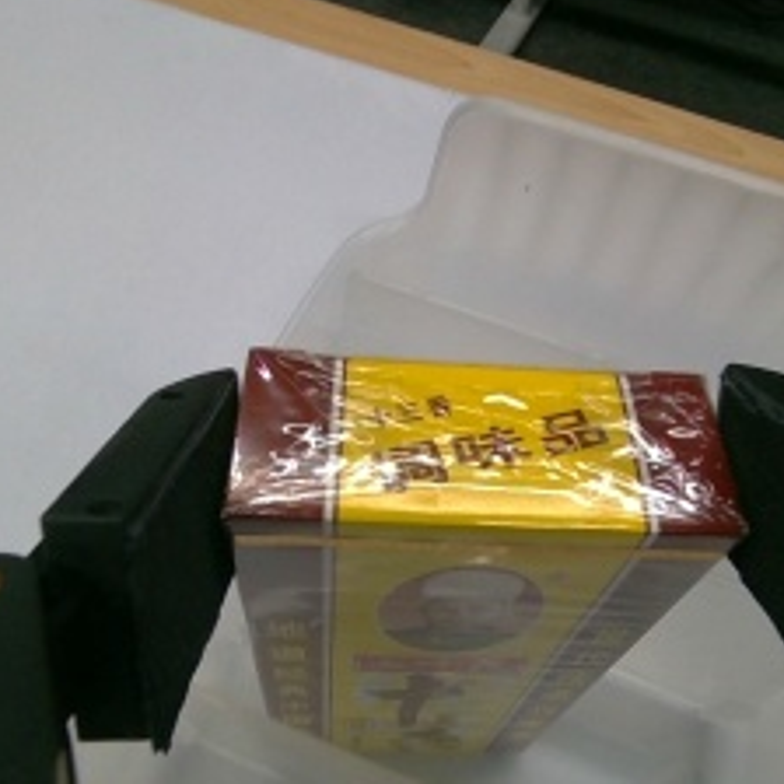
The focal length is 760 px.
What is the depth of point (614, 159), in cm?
18.9
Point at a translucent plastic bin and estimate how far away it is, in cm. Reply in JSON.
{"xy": [589, 250], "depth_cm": 20.8}
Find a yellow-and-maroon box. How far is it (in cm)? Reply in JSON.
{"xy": [481, 512], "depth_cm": 7.9}
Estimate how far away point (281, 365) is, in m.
0.088
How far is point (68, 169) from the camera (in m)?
0.291
